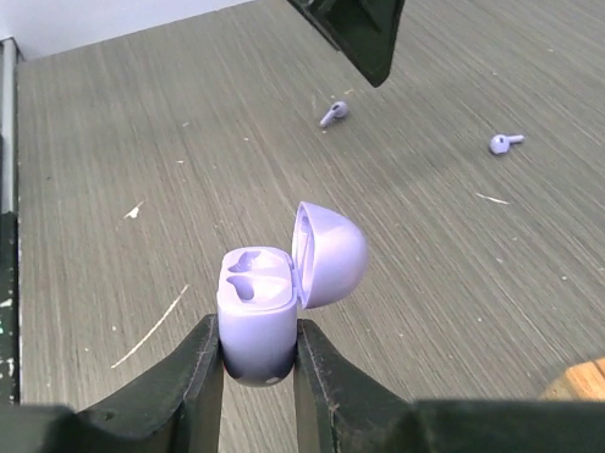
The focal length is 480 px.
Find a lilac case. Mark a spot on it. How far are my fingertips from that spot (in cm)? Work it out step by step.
Where the fingertips would meet: pixel (259, 328), depth ≈ 14.9 cm
Lilac case: pixel (263, 282), depth ≈ 12.3 cm
Ahead = object depth − fingertip depth = 12.3 − 14.9 = -2.6 cm
Right of the fingertips ≈ 0.1 cm
Down from the fingertips ≈ -1.5 cm
Straight-line distance = √(ahead² + right² + down²) = √((-2.6)² + 0.1² + (-1.5)²) = 3.0 cm
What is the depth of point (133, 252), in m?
0.38
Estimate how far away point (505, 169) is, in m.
0.39
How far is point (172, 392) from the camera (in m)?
0.09
